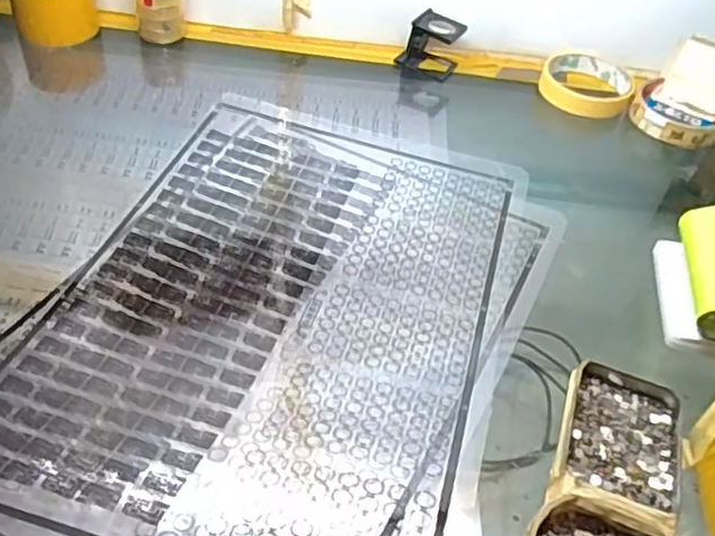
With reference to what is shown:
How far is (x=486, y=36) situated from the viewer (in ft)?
2.43

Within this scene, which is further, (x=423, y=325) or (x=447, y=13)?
(x=447, y=13)

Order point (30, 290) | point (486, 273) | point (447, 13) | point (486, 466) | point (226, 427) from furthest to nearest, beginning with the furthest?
1. point (447, 13)
2. point (486, 466)
3. point (486, 273)
4. point (30, 290)
5. point (226, 427)

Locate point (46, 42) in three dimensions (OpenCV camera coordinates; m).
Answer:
(-0.312, -0.225, 0.642)

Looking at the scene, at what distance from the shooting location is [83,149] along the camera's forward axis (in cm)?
55.0

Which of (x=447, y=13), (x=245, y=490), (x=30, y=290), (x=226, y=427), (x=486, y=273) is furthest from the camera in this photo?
(x=447, y=13)

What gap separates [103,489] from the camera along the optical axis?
32.4cm

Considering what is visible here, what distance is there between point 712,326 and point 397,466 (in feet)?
0.79

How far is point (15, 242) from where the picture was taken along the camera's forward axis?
1.540 ft

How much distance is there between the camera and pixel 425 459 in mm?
357

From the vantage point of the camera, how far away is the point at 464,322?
0.47m

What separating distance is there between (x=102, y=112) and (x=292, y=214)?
211mm

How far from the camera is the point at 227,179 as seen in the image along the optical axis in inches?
21.45

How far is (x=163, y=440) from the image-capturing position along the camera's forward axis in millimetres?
358

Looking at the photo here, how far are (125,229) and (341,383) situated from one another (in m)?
0.20

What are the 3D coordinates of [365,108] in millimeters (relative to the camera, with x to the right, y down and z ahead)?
(6, -150, 638)

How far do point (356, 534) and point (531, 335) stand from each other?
0.41 meters

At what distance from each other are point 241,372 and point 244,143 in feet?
0.79

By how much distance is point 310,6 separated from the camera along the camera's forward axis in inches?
27.57

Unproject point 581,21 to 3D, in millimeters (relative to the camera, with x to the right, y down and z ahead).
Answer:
(229, -257, 727)

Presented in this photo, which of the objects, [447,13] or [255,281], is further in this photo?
[447,13]

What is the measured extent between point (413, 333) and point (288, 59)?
1.347 ft

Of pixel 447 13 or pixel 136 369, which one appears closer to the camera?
pixel 136 369
